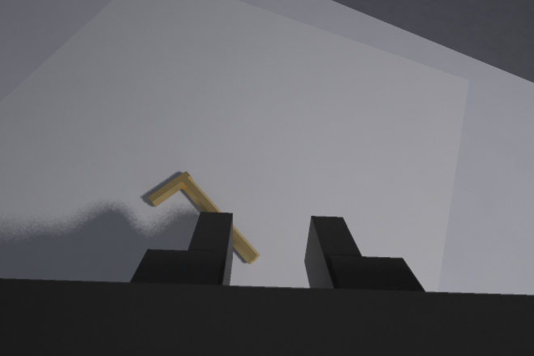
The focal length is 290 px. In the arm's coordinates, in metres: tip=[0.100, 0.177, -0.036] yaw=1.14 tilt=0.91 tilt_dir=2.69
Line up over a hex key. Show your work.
Hex key: pixel (204, 205)
Going straight down, the gripper lands at: (259, 264)
Offset right in the image ~ -0.034 m
Offset up in the image ~ 0.032 m
Image right, in the arm's axes = (cos(yaw), sin(yaw)) = (cos(1.14), sin(1.14)) = (0.418, 0.909)
Image up, in the arm's axes = (-sin(yaw), cos(yaw)) = (-0.909, 0.418)
Move = offset right * image right + offset up * image up = -0.034 * (0.418, 0.909) + 0.032 * (-0.909, 0.418) = (-0.043, -0.018) m
New position = tip + move = (0.100, 0.177) + (-0.043, -0.018) = (0.057, 0.159) m
Distance to move = sqrt((-0.043)**2 + (-0.018)**2) = 0.047 m
Already lined up (within 0.02 m)? 0.047 >= 0.02, so no
